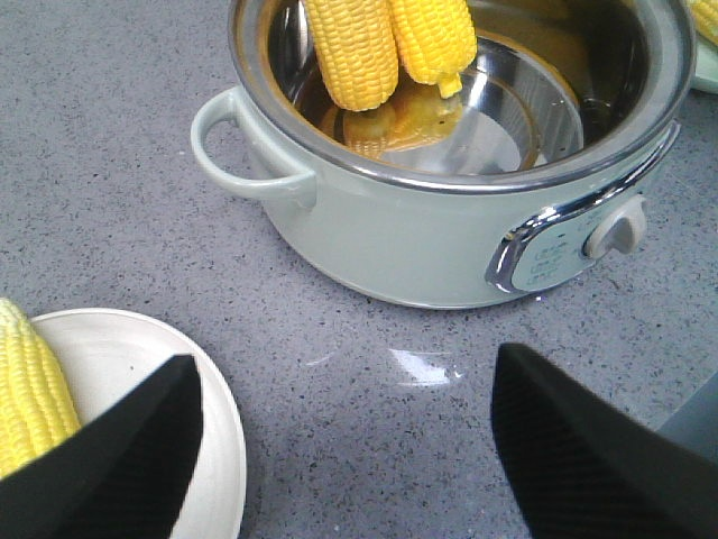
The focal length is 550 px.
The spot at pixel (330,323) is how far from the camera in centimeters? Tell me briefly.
Estimated at 35.2 cm.

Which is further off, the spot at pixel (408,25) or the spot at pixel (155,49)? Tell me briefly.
Probably the spot at pixel (155,49).

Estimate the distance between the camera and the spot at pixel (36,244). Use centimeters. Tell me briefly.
Around 39.1 cm.

